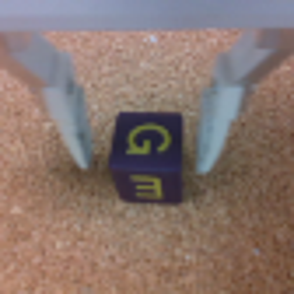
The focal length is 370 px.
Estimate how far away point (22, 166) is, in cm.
21.3
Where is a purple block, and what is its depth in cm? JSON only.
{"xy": [145, 162], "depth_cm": 16.5}
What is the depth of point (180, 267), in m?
0.173
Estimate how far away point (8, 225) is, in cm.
19.3
